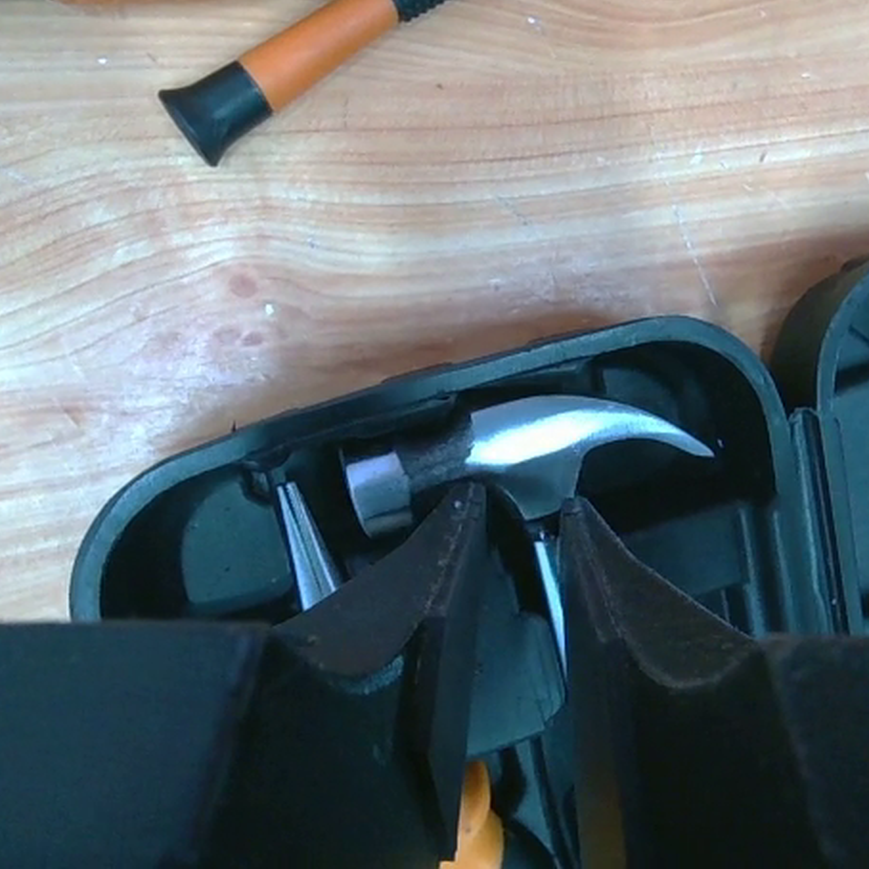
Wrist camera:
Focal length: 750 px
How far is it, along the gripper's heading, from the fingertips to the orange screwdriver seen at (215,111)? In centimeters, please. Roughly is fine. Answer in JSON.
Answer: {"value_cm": 5}
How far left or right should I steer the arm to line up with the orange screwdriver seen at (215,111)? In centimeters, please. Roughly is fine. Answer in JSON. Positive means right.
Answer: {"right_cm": -6}
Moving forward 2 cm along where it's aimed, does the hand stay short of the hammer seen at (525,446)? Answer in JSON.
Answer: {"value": false}
